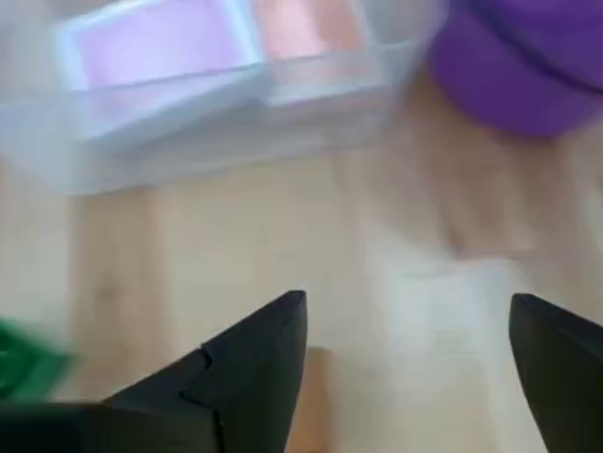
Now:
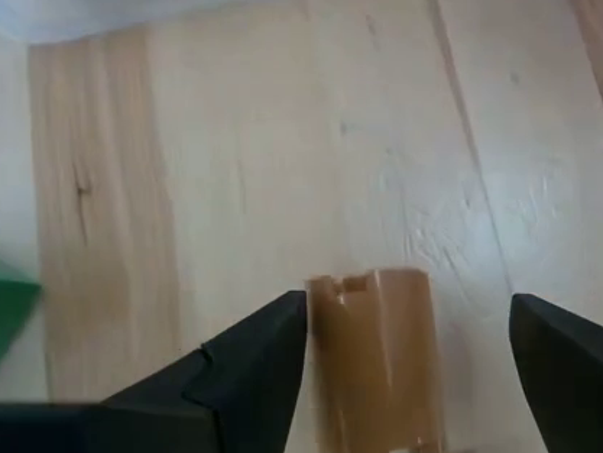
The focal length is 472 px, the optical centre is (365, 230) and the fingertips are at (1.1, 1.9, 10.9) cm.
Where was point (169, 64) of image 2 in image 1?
[168, 212]
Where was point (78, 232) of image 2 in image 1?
[98, 321]
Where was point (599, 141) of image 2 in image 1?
[444, 263]
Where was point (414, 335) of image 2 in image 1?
[318, 388]
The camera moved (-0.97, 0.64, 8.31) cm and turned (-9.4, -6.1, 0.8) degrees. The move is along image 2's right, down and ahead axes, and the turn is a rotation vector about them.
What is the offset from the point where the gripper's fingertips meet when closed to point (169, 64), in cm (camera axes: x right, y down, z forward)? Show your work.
Match in image 1: (168, 212)
Lens distortion: small
With the camera's turn undone = (168, 212) rotated by (9.4, 6.1, -0.8) degrees = (221, 138)
Parallax in y = 138 - 64 = 74 px
Pixels from centre = 138 - 230 = -92 px
Depth = (focal length * move down - pixels from centre * move ahead) / parallax = (472 * 0.64 - (-92) * 8.31) / 74 = (302.08 - (-764.52)) / 74 = 1066.6 / 74 = 14.4 cm
Right of the camera = (x - centre x) * depth / focal length = (169 - 365) * 14.4 / 472 = -6.0 cm
Down from the camera = (y - centre y) * depth / focal length = (64 - 230) * 14.4 / 472 = -5.1 cm
Offset = (right, down, depth) - fingertips = (-6.0, -5.1, 14.4) - (1.1, 1.9, 10.9) = (-7.1, -7.0, 3.5) cm
Between the fingers? no
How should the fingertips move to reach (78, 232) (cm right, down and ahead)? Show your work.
Match in image 1: (98, 321)
Lens distortion: small
With the camera's turn undone = (98, 321) rotated by (9.4, 6.1, -0.8) degrees = (165, 243)
Parallax in x = 165 - 78 = 87 px
Pixels from centre = 165 - 365 = -200 px
Depth = (focal length * move right - pixels from centre * move ahead) / parallax = (472 * (-0.97) - (-200) * 8.31) / 87 = (-457.84 - (-1662)) / 87 = 1204.16 / 87 = 13.8 cm
Right of the camera = (x - centre x) * depth / focal length = (78 - 365) * 13.8 / 472 = -8.4 cm
Down from the camera = (y - centre y) * depth / focal length = (232 - 230) * 13.8 / 472 = 0.1 cm
Offset = (right, down, depth) - fingertips = (-8.4, 0.1, 13.8) - (1.1, 1.9, 10.9) = (-9.5, -1.8, 2.9) cm
Between the fingers? no
